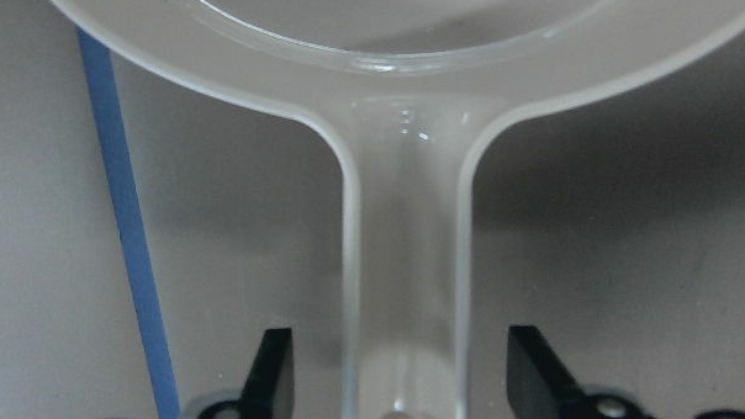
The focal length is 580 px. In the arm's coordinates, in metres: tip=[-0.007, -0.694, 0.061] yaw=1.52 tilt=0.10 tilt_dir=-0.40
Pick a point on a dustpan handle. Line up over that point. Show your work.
Dustpan handle: pixel (405, 275)
Going straight down, the gripper lands at: (401, 343)
Error right in the image ≈ 0.001 m
Error up in the image ≈ 0.018 m
Image right, in the arm's axes = (cos(yaw), sin(yaw)) = (cos(1.52), sin(1.52)) = (0.051, 0.999)
Image up, in the arm's axes = (-sin(yaw), cos(yaw)) = (-0.999, 0.051)
Move = error right × image right + error up × image up = 0.001 × (0.051, 0.999) + 0.018 × (-0.999, 0.051) = (-0.018, 0.002) m
Target = tip + move = (-0.007, -0.694) + (-0.018, 0.002) = (-0.025, -0.692) m
Distance to move = √((-0.018)² + 0.002²) = 0.018 m
Lined up before moving (within 0.02 m)? 0.018 < 0.02, so yes
